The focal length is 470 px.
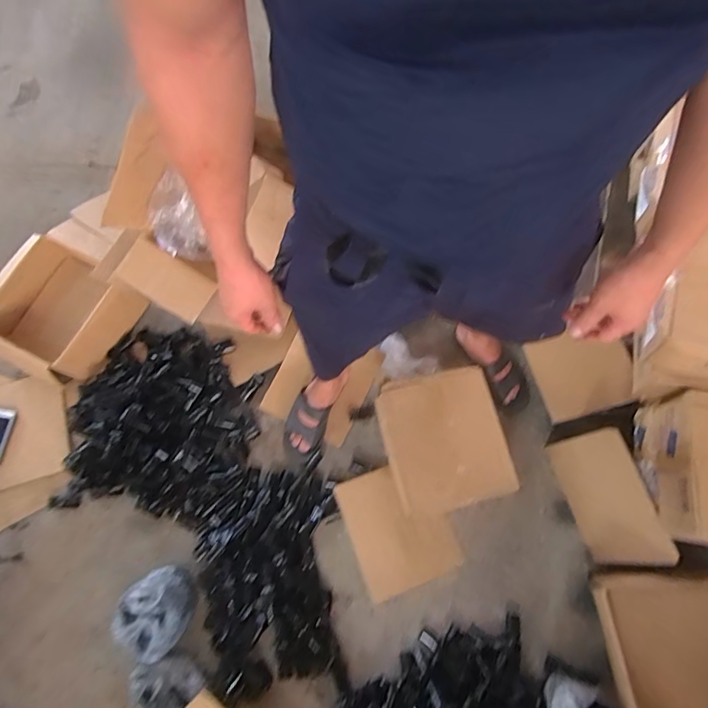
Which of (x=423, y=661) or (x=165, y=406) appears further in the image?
(x=165, y=406)

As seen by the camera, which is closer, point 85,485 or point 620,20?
point 620,20

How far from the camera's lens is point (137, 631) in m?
1.18

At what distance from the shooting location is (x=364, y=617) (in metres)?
1.21

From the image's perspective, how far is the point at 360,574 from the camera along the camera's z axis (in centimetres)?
122.6

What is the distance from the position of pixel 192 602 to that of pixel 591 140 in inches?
52.76

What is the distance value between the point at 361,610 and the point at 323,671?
0.17m

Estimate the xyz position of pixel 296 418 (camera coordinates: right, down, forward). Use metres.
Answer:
(-0.162, 0.182, 1.306)

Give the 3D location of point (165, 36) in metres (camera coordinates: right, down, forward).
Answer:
(-0.138, -0.232, 0.340)

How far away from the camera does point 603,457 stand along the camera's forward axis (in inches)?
43.37

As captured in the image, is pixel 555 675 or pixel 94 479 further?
pixel 94 479

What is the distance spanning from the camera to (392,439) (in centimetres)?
117.2

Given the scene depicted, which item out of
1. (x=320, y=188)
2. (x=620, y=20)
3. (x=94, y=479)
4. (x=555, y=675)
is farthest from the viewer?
(x=94, y=479)

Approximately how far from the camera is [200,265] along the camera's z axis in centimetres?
131.7

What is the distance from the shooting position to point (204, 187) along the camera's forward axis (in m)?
0.46

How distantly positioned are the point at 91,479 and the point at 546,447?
125.3 centimetres

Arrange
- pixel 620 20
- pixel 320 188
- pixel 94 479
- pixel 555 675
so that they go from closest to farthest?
pixel 620 20 → pixel 320 188 → pixel 555 675 → pixel 94 479

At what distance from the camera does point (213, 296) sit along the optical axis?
129.1cm

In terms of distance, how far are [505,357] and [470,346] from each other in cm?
12.9

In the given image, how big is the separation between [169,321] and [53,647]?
0.94m

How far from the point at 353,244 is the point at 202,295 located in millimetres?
929

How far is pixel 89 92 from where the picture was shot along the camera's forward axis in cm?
178.4

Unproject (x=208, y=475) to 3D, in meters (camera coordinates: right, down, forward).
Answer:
(-0.401, 0.334, 1.281)
